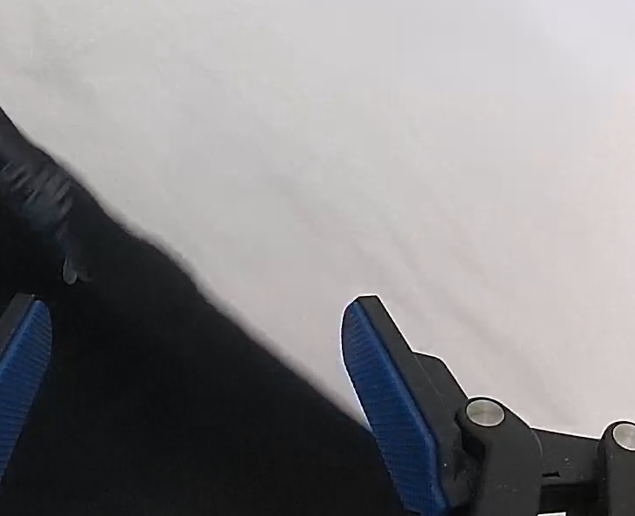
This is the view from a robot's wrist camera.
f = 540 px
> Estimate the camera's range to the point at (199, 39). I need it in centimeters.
38 centimetres
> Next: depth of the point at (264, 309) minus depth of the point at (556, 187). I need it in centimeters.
-9 centimetres
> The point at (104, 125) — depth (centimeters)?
33 centimetres
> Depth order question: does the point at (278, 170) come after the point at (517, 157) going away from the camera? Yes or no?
no
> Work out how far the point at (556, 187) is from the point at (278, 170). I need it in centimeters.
22 centimetres
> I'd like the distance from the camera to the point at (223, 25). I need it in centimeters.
39 centimetres
